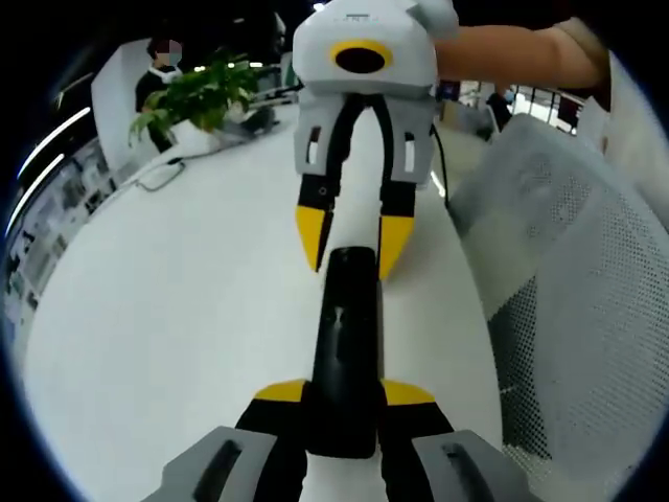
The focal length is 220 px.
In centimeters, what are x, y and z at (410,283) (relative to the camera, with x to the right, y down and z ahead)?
(5.3, 1.2, 17.7)

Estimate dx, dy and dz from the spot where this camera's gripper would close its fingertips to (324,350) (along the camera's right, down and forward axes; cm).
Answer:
(-1.0, -0.3, -0.1)

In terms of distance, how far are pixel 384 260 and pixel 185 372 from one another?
0.577 ft

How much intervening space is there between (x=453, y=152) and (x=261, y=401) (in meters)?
3.152

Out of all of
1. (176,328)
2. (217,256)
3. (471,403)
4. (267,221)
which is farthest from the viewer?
(267,221)

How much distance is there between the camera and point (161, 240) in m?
0.233

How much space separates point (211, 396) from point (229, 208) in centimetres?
23.8

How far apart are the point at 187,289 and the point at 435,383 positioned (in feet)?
0.749

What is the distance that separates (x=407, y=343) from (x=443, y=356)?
0.028 m

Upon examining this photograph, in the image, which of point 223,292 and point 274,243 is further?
point 274,243

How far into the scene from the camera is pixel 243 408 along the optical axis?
113mm

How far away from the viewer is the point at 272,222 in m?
0.238

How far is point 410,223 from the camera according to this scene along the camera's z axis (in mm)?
139

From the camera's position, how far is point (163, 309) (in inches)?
6.35

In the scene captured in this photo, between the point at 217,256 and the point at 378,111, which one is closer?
the point at 378,111

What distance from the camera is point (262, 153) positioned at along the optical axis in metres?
0.414

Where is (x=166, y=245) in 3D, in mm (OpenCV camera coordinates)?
(-241, -33, 225)

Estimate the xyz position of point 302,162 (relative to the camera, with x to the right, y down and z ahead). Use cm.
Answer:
(-2.9, -7.2, 13.5)

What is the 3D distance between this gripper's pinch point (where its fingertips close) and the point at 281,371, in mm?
44

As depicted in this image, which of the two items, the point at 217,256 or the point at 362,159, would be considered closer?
the point at 217,256

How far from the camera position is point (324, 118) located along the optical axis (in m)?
0.121

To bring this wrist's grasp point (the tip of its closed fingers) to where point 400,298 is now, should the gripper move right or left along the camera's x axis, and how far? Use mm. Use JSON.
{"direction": "right", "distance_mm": 46}

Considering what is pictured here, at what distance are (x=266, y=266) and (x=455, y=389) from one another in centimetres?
18.4

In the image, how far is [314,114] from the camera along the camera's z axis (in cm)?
12.1

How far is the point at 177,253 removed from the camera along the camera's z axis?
0.695 feet

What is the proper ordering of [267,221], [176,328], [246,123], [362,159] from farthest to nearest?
[246,123] > [362,159] > [267,221] > [176,328]

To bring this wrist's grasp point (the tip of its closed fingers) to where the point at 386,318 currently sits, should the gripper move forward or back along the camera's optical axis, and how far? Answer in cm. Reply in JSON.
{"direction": "forward", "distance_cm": 3.3}
